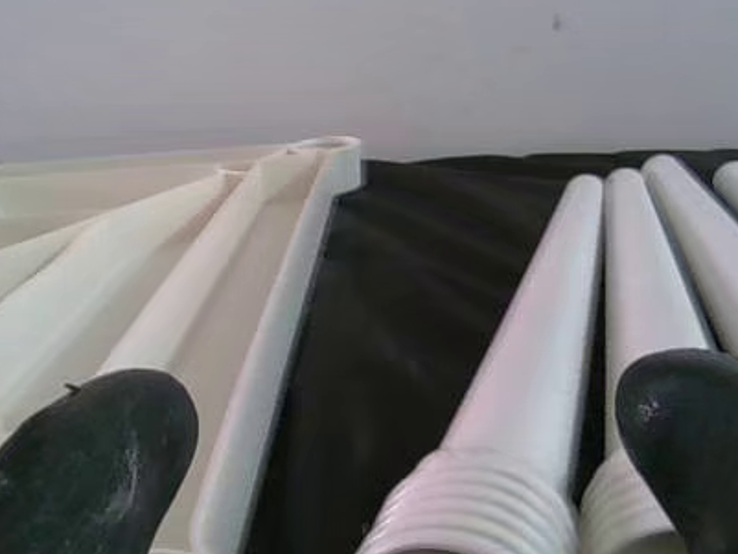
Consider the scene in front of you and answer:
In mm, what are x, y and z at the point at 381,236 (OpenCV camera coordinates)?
(7, -23, 441)

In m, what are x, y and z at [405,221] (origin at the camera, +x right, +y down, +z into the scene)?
(0.022, -0.034, 0.468)

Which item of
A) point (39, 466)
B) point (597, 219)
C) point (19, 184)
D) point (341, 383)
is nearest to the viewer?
point (39, 466)

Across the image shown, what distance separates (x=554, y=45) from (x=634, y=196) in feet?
0.756

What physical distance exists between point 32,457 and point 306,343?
0.239 m

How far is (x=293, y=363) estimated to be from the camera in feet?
0.950

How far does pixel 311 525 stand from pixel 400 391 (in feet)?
0.257

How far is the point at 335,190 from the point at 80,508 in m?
0.475

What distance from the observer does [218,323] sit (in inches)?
12.43

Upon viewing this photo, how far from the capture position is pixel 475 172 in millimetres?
599

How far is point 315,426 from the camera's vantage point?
24.7cm

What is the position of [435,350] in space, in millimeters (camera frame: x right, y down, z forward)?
(26, 29, 299)

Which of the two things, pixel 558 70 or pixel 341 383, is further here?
pixel 558 70

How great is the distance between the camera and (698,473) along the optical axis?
0.081 metres

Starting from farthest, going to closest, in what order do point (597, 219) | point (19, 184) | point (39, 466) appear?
point (19, 184)
point (597, 219)
point (39, 466)

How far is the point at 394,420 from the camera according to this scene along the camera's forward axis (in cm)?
25.0

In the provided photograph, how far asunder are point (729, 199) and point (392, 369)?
0.282 meters

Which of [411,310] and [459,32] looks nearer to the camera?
[411,310]

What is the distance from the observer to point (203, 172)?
551 mm

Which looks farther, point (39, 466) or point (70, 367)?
point (70, 367)

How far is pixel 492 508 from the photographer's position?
150mm

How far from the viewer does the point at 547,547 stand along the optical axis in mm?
148

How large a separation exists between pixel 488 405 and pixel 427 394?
0.221 ft
